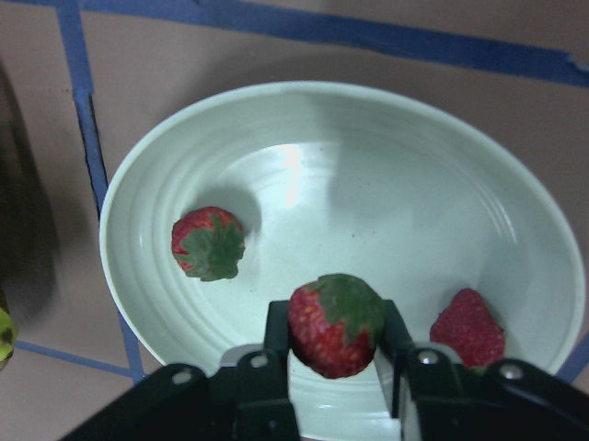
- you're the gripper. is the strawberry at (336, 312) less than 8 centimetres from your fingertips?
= yes
